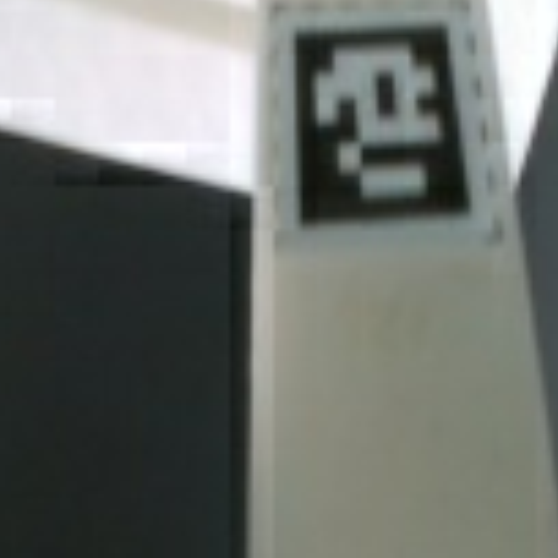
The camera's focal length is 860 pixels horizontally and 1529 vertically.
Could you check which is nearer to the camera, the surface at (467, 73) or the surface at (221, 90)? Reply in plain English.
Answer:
Of the surface at (467, 73) and the surface at (221, 90), nearest the camera position is the surface at (467, 73).
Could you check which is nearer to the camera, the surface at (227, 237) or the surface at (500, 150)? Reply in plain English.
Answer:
Of the surface at (227, 237) and the surface at (500, 150), nearest the camera position is the surface at (500, 150).
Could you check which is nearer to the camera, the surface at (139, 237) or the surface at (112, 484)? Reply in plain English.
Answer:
Of the surface at (139, 237) and the surface at (112, 484), nearest the camera position is the surface at (139, 237).
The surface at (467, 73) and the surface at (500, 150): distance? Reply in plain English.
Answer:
The estimated distance from the surface at (500, 150) to the surface at (467, 73) is 0.8 cm.
